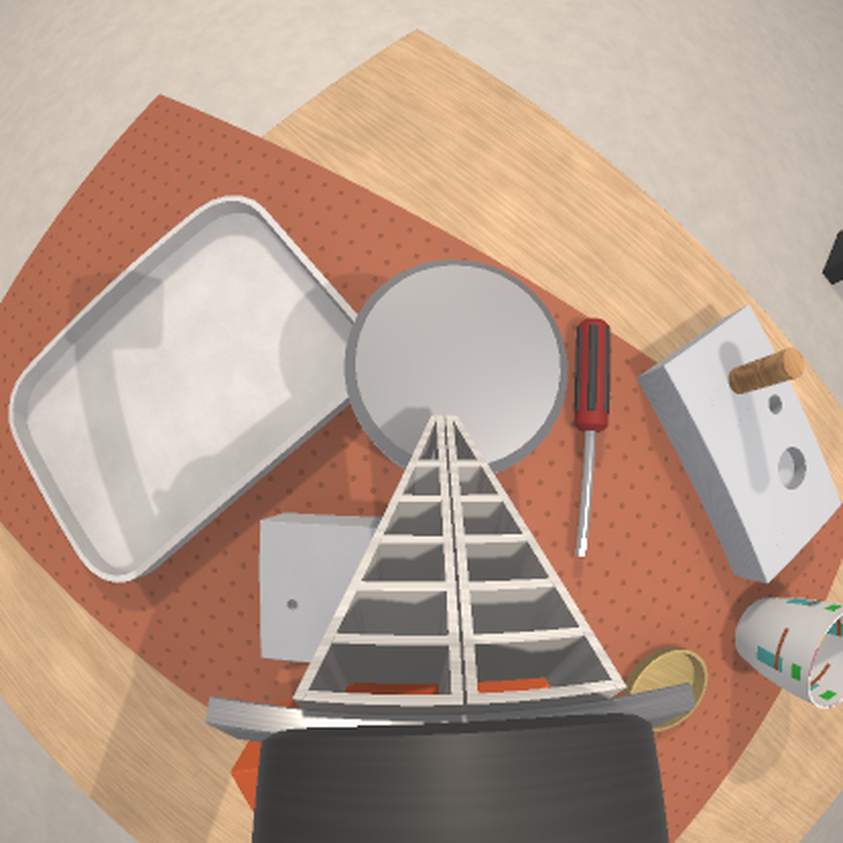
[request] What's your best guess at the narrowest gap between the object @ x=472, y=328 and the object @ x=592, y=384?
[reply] 36 mm
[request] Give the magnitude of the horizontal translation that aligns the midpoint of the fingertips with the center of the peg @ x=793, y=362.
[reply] 176 mm
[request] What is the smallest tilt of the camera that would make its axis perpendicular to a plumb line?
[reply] 84 degrees
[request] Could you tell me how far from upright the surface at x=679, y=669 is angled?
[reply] 89 degrees
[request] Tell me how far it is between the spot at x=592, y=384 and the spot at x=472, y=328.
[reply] 119 mm
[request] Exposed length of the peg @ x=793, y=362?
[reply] 48 mm
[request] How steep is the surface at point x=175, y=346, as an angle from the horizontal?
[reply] 0 degrees
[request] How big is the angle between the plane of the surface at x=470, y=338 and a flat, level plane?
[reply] 0 degrees
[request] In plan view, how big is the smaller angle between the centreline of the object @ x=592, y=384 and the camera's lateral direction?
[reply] 84 degrees
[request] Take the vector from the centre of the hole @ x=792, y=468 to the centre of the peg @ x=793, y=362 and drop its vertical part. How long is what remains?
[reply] 65 mm
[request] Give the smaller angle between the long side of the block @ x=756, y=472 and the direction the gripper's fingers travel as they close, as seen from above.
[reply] 60 degrees
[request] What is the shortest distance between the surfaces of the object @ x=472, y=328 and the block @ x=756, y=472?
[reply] 81 mm
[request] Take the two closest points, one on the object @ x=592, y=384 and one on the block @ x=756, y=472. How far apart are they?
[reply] 21 mm
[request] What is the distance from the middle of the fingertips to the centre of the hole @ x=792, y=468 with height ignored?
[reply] 214 mm
